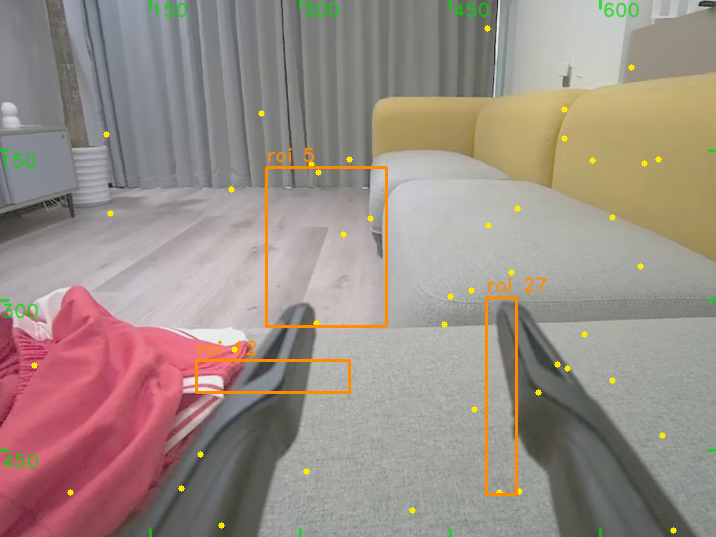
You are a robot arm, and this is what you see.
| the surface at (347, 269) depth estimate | 1.79 m |
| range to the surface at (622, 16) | 1.67 m |
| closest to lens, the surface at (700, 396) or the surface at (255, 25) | The surface at (700, 396) |
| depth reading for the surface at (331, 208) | 2.94 m |
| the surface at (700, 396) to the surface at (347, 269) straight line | 1.51 m |
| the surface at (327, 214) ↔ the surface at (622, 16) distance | 1.70 m |
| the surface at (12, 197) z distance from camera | 2.27 m |
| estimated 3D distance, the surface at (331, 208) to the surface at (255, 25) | 1.53 m |
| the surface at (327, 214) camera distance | 2.73 m |
